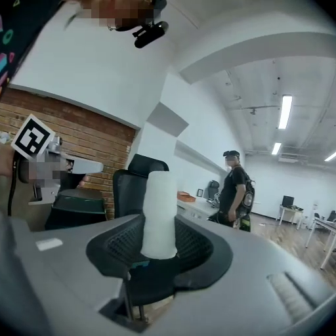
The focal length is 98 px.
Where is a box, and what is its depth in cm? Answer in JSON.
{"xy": [77, 204], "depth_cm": 37.5}
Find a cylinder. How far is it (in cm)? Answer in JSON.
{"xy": [160, 210], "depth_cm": 10.2}
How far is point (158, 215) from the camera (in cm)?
10.1
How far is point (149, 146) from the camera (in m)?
0.89
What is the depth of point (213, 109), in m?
1.67
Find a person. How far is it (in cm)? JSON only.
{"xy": [236, 191], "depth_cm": 97.5}
